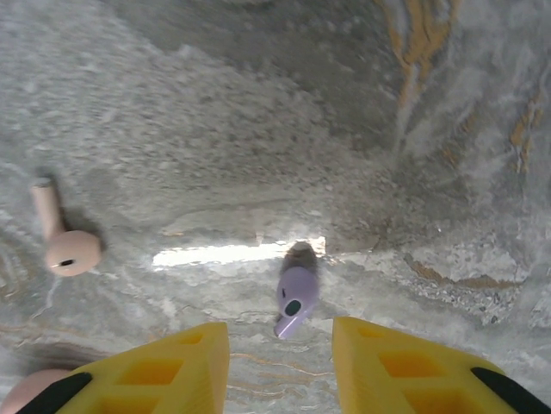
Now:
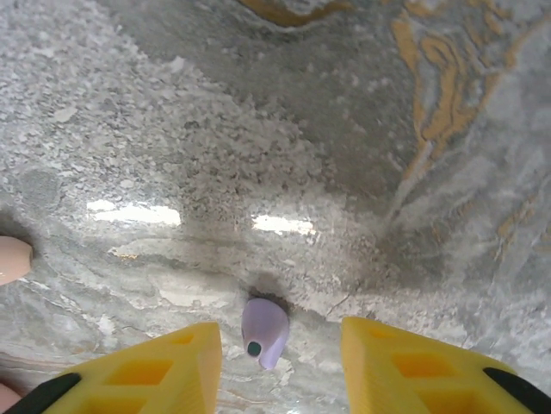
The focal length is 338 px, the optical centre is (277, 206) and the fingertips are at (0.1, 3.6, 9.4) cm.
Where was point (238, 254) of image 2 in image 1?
[268, 214]
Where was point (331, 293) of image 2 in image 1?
[362, 239]
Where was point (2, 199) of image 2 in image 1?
[73, 200]
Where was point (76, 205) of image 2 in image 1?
[128, 194]
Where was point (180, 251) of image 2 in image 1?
[217, 220]
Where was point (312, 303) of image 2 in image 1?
[346, 253]
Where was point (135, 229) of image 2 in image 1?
[177, 207]
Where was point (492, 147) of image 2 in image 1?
[475, 55]
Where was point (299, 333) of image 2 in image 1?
[342, 288]
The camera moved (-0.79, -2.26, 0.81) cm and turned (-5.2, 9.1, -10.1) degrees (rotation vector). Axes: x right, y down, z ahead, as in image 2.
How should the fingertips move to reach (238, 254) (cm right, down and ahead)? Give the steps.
In image 1: (268, 214)
Lens distortion: small
Without the rotation = (268, 214) rotated by (5.2, -9.1, 10.1) degrees = (215, 177)
Shift in y = 177 - 254 = -77 px
Pixels from centre = 177 - 206 = -29 px
Depth = (focal length * move down - pixels from centre * move ahead) / shift = (338 * (-2.26) - (-29) * 0.81) / (-77) = (-763.88 - (-23.49)) / (-77) = -740.39 / (-77) = 9.6 cm
Right of the camera = (x - centre x) * depth / focal length = (238 - 277) * 9.6 / 338 = -1.1 cm
Down from the camera = (y - centre y) * depth / focal length = (254 - 206) * 9.6 / 338 = 1.4 cm
From the fingertips = (right, down, depth) - fingertips = (-1.1, 1.4, 9.6) - (0.1, 3.6, 9.4) = (-1.2, -2.2, 0.2) cm
Would closing now pinch that exact spot? no
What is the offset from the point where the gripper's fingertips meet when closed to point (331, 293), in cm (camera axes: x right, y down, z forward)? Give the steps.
In image 1: (362, 239)
Lens distortion: small
Without the rotation = (362, 239) rotated by (5.2, -9.1, 10.1) degrees = (302, 217)
Shift in y = 217 - 293 = -76 px
Pixels from centre = 217 - 206 = 11 px
Depth = (focal length * move down - pixels from centre * move ahead) / shift = (338 * (-2.26) - 11 * 0.81) / (-76) = (-763.88 - 8.91) / (-76) = -772.79 / (-76) = 10.2 cm
Right of the camera = (x - centre x) * depth / focal length = (331 - 277) * 10.2 / 338 = 1.6 cm
Down from the camera = (y - centre y) * depth / focal length = (293 - 206) * 10.2 / 338 = 2.6 cm
From the fingertips = (right, down, depth) - fingertips = (1.6, 2.6, 10.2) - (0.1, 3.6, 9.4) = (1.5, -1.0, 0.8) cm
Would closing now pinch that exact spot? maybe
